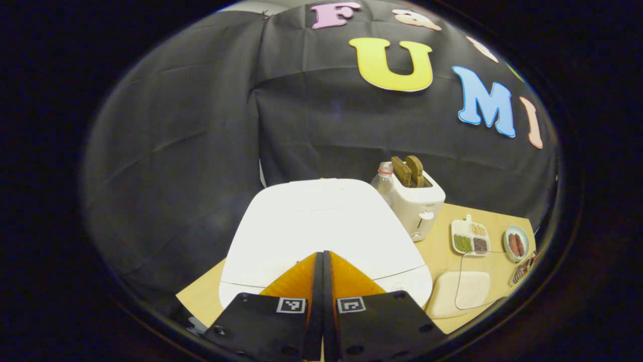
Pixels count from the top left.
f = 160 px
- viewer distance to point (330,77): 22 in
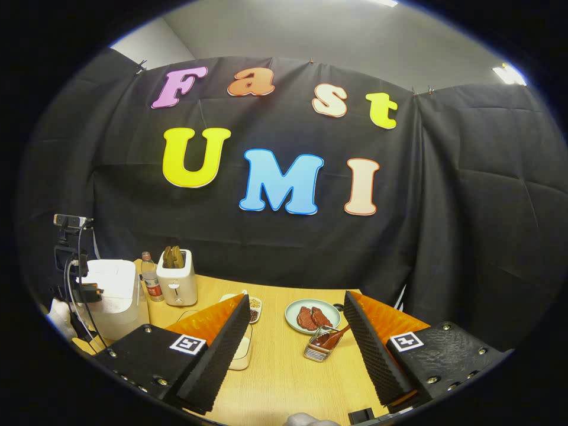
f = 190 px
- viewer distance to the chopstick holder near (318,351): 14 in
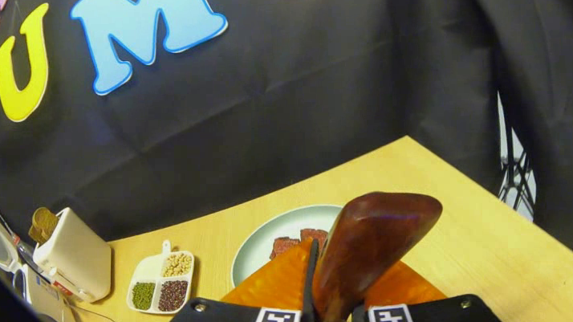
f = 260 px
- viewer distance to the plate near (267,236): 15 in
